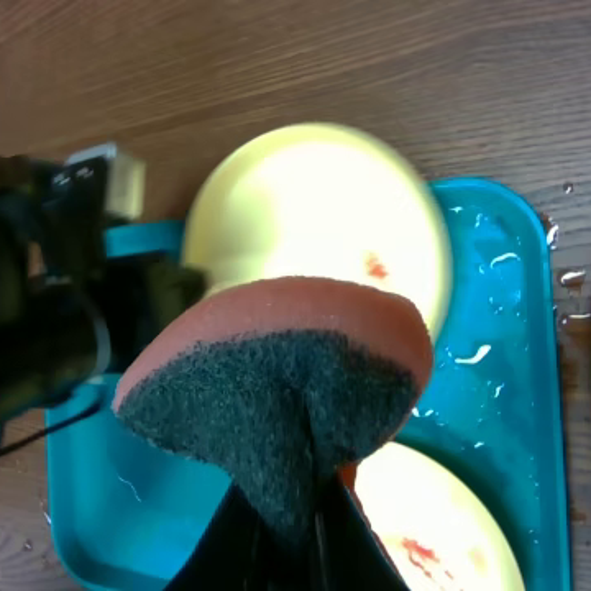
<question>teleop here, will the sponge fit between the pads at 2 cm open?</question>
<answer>nope</answer>
